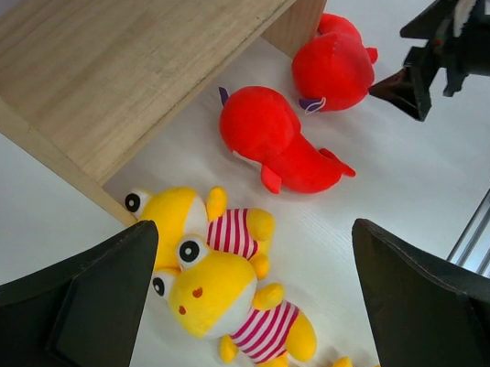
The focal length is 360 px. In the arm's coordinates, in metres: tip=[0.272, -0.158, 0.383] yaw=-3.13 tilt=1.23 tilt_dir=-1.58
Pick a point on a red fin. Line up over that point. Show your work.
Red fin: pixel (271, 180)
Where the gripper would land: (244, 283)
Error right in the picture ≈ 0.036 m
Error up in the picture ≈ 0.138 m
Picture right, in the arm's axes = (cos(yaw), sin(yaw)) = (cos(-3.13), sin(-3.13)) = (-1.000, -0.012)
Picture up, in the arm's axes = (-sin(yaw), cos(yaw)) = (0.012, -1.000)
Move = error right × picture right + error up × picture up = 0.036 × (-1.000, -0.012) + 0.138 × (0.012, -1.000) = (-0.034, -0.138) m
Target = tip + move = (0.272, -0.158) + (-0.034, -0.138) = (0.238, -0.296) m
Distance to move = √((-0.034)² + (-0.138)²) = 0.142 m
Lined up before the move (within 0.02 m)? 0.142 ≥ 0.02, so no
